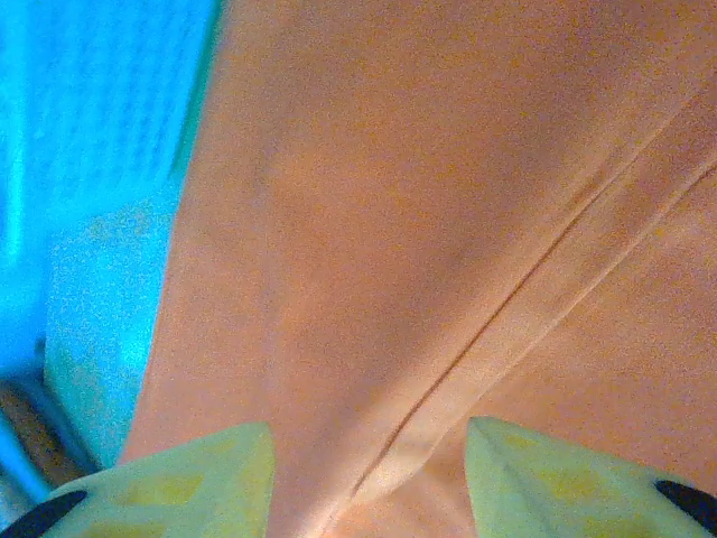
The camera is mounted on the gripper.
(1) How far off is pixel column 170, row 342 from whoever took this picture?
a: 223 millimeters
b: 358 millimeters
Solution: b
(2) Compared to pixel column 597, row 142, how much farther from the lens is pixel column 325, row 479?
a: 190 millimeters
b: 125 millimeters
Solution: b
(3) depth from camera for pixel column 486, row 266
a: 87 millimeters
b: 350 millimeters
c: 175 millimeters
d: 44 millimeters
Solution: c
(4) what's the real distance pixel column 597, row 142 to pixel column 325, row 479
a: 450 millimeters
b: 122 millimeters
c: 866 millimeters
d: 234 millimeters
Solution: d
